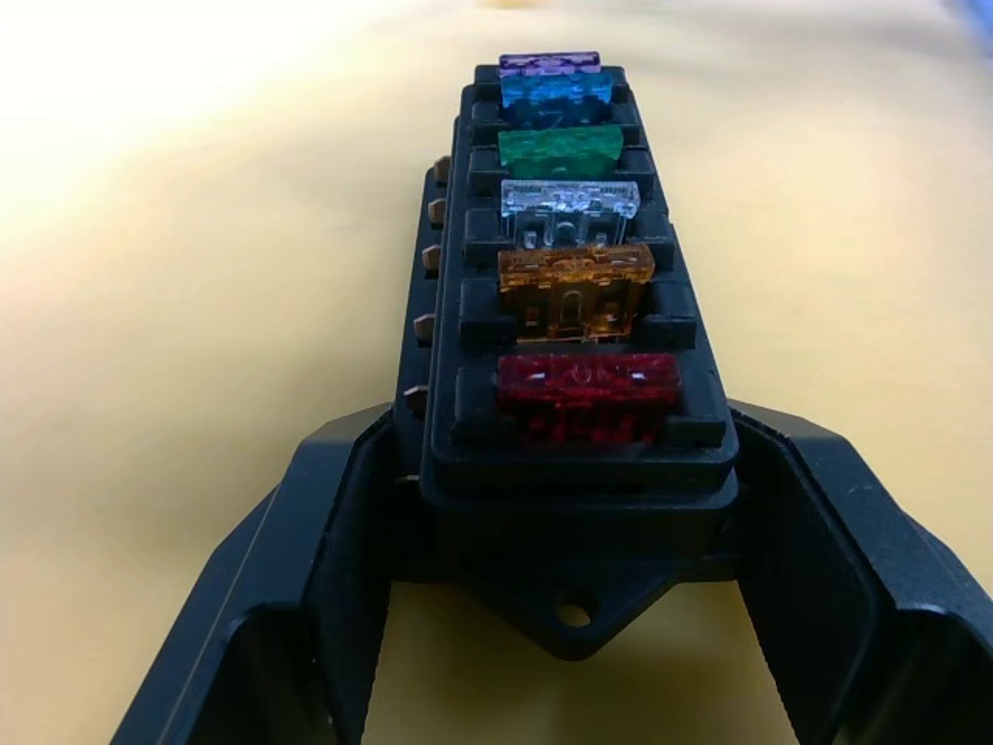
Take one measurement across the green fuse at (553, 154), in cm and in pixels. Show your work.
Real span ≈ 2.3 cm
Endpoints: (499, 158), (620, 150)
Apparent span = sqrt((620 - 499)^2 + (158 - 150)^2) = 121 px
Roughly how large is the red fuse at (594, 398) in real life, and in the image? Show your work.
Real span ≈ 2.0 cm
Endpoints: (498, 398), (678, 398)
Apparent span = 678 - 498 = 180 px
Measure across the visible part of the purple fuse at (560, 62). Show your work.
Real span ≈ 2.2 cm
Endpoints: (499, 66), (599, 61)
Apparent span = sqrt((599 - 499)^2 + (66 - 61)^2) = 100 px
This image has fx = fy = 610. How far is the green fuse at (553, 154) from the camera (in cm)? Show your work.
Depth = focal length * real span / apparent span = 610 * 2.3 / 121 = 11.6 cm
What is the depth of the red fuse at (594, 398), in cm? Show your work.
Depth = focal length * real span / apparent span = 610 * 2.0 / 180 = 6.8 cm
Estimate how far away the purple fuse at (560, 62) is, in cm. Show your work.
Depth = focal length * real span / apparent span = 610 * 2.2 / 100 = 13.4 cm
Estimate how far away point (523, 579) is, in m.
0.08
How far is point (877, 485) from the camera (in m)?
0.06
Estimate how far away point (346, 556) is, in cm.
6.4
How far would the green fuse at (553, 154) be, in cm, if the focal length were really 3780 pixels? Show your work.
Depth = focal length * real span / apparent span = 3780 * 2.3 / 121 = 71.9 cm
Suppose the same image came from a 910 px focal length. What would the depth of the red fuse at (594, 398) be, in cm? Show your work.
Depth = focal length * real span / apparent span = 910 * 2.0 / 180 = 10.1 cm
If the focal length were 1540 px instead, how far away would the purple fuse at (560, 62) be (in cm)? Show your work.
Depth = focal length * real span / apparent span = 1540 * 2.2 / 100 = 33.9 cm
